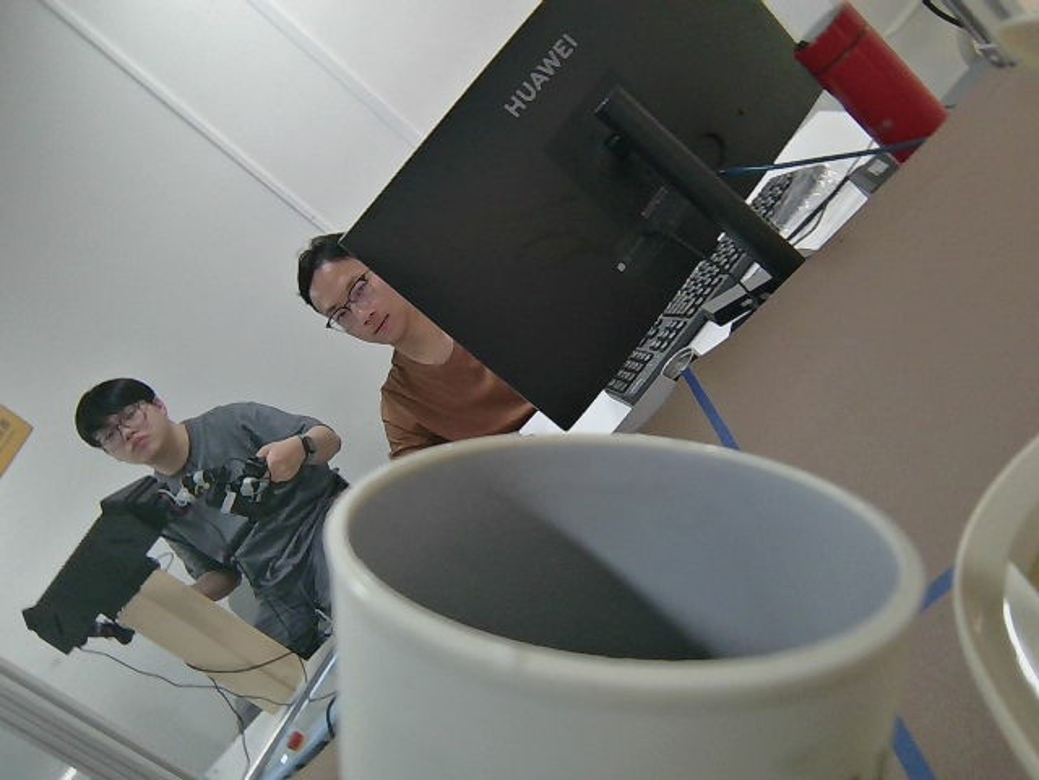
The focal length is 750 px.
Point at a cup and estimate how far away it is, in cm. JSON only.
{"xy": [575, 605], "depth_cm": 15.6}
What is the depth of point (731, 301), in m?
0.89
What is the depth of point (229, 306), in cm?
267.7
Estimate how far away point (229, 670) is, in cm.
162.1
